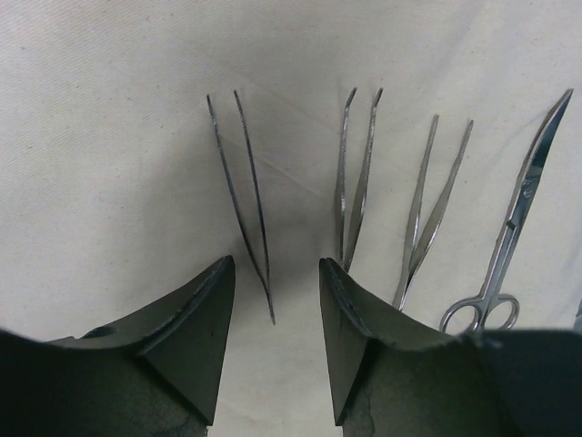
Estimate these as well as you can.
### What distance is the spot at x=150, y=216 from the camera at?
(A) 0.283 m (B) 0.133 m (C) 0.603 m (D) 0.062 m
B

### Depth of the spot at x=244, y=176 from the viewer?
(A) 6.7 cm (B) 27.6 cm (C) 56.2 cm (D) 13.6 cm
D

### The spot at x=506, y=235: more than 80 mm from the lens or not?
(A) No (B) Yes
B

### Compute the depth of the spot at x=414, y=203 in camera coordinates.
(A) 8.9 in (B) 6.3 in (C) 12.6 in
B

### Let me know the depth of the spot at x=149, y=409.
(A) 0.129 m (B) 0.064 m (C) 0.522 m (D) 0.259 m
B

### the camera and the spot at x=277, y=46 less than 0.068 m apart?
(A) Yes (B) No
B

